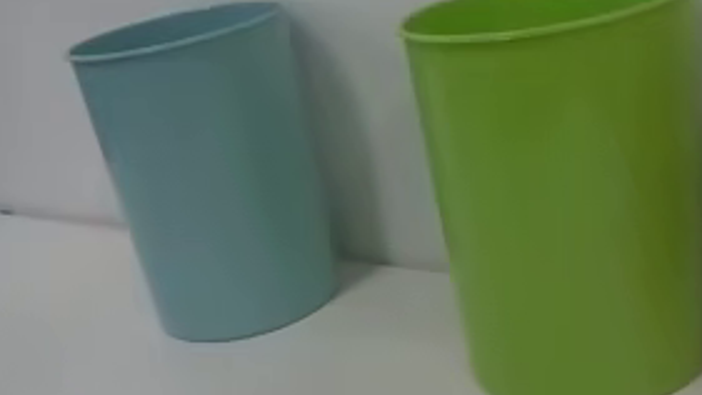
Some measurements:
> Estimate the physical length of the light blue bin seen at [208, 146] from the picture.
254 mm
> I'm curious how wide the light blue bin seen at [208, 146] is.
138 mm
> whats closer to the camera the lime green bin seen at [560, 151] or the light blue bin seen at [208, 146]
the lime green bin
